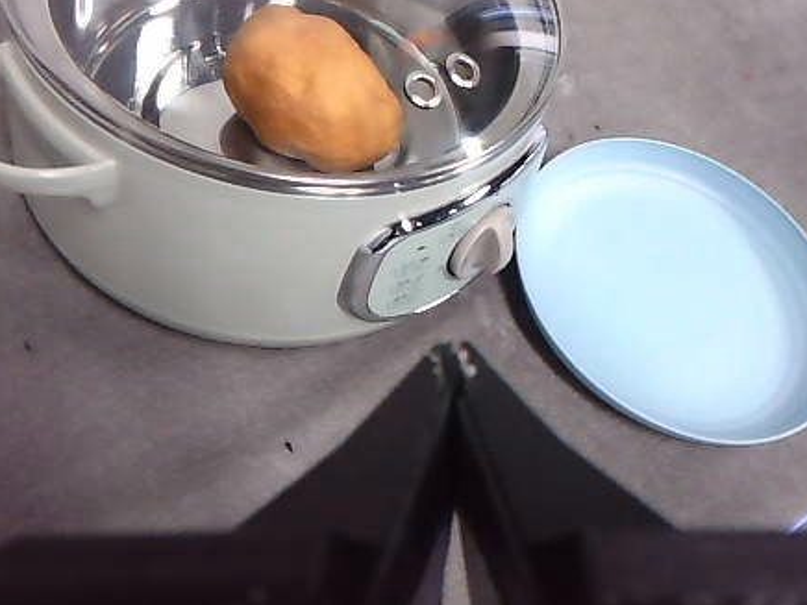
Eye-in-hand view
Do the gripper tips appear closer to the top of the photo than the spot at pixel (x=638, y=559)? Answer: yes
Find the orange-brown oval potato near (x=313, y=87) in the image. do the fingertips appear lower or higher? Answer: lower
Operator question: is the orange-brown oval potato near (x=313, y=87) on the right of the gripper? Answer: no
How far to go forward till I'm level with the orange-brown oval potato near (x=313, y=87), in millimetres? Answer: 257 mm
